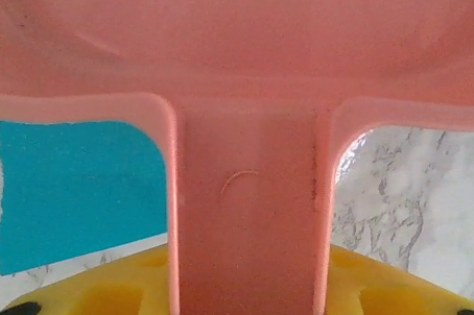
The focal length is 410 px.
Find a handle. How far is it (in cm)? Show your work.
Position in the image: (250, 224)
Endpoints: (170, 243), (328, 251)
Apparent size = sqrt((328 - 170)^2 + (251 - 243)^2) = 158 px
Actual size ≈ 2.3 cm
Distance = focal length * actual size / apparent size = 410 * 2.3 / 158 = 6.0 cm
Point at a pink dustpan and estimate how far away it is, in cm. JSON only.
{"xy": [257, 26], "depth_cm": 10.2}
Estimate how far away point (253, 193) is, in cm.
5.8
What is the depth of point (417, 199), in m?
0.137
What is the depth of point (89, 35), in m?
0.102
